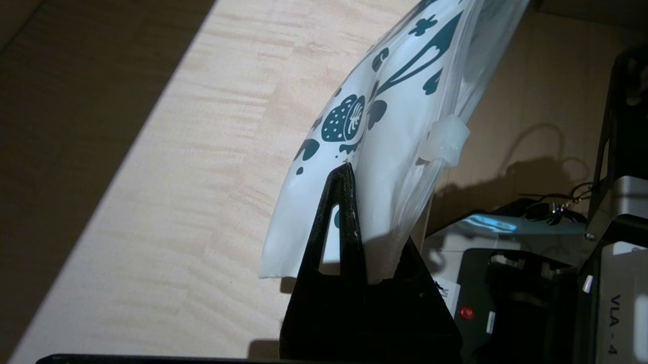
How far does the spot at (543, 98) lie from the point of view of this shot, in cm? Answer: Estimated at 111.6 cm.
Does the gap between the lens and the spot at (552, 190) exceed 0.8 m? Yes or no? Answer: yes
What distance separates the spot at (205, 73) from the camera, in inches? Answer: I'd say 10.1 in.
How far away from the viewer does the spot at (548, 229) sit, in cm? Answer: It's about 70.1 cm away.
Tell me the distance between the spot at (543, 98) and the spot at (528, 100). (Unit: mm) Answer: Somewhere around 57 mm.
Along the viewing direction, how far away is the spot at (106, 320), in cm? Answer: The depth is 19.3 cm.
